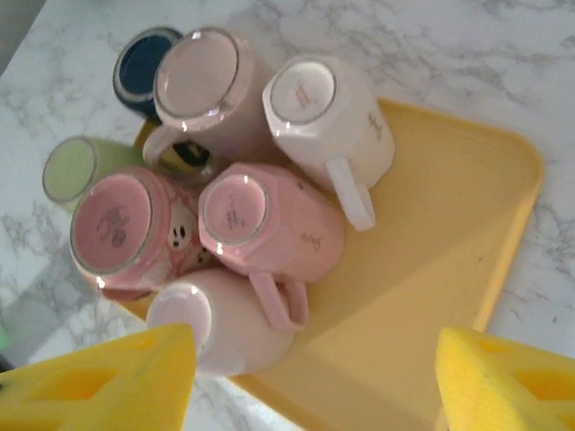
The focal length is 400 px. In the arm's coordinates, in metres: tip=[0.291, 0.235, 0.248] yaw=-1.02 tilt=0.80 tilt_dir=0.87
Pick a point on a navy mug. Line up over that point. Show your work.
Navy mug: at (140, 70)
Where the gripper would land: (413, 329)
Offset right in the image ≈ -0.211 m
Offset up in the image ≈ 0.216 m
Image right, in the arm's axes = (cos(yaw), sin(yaw)) = (cos(-1.02), sin(-1.02)) = (0.523, -0.852)
Image up, in the arm's axes = (-sin(yaw), cos(yaw)) = (0.852, 0.523)
Move = offset right × image right + offset up × image up = -0.211 × (0.523, -0.852) + 0.216 × (0.852, 0.523) = (0.074, 0.293) m
Goal = tip + move = (0.291, 0.235) + (0.074, 0.293) = (0.365, 0.528) m
Length of the move = √(0.074² + 0.293²) = 0.302 m
Lined up before moving (within 0.02 m)? 0.302 ≥ 0.02, so no
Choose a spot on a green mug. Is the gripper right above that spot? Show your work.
Green mug: at (73, 170)
Where the gripper would land: (413, 329)
Offset right in the image ≈ -0.247 m
Offset up in the image ≈ 0.120 m
Image right, in the arm's axes = (cos(yaw), sin(yaw)) = (cos(-1.02), sin(-1.02)) = (0.523, -0.852)
Image up, in the arm's axes = (-sin(yaw), cos(yaw)) = (0.852, 0.523)
Move = offset right × image right + offset up × image up = -0.247 × (0.523, -0.852) + 0.120 × (0.852, 0.523) = (-0.027, 0.273) m
Goal = tip + move = (0.291, 0.235) + (-0.027, 0.273) = (0.264, 0.508) m
Length of the move = √((-0.027)² + 0.273²) = 0.274 m
Lined up (within 0.02 m)? 0.274 ≥ 0.02, so no
